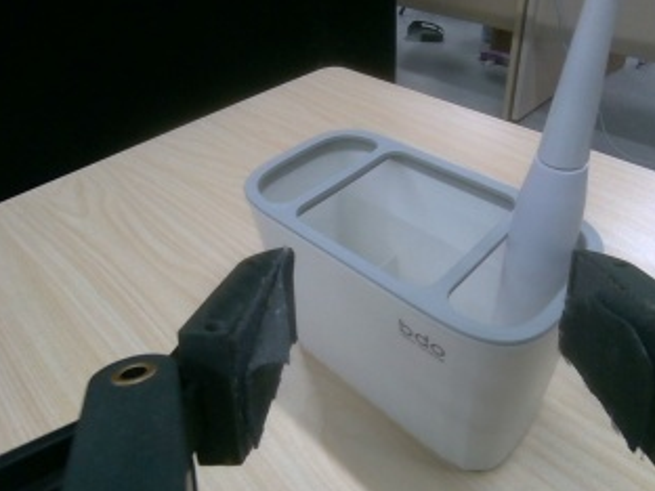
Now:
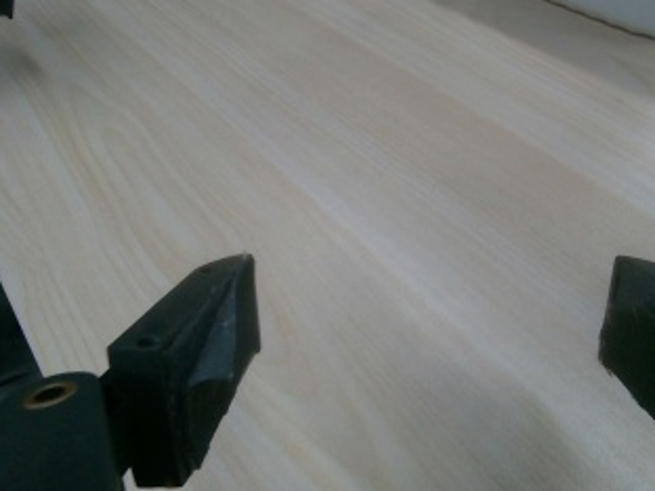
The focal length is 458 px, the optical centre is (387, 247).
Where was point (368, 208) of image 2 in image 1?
out of view
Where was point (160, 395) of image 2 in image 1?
on the gripper
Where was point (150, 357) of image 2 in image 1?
on the gripper
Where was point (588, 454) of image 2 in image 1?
out of view
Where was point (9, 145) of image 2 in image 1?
out of view
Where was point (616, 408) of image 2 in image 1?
out of view
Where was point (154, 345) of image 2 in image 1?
on the gripper
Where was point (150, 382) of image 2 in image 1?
on the gripper
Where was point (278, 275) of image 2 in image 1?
out of view
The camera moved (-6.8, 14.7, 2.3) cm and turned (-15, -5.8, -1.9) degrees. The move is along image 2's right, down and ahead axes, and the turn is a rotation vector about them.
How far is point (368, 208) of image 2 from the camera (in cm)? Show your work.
Same point in image 1: out of view, so can't triangulate
Estimated depth ≈ 17.9 cm
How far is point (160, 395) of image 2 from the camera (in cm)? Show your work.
Same point in image 1: it moves with the camera, so can't triangulate
Estimated depth ≈ 6.4 cm
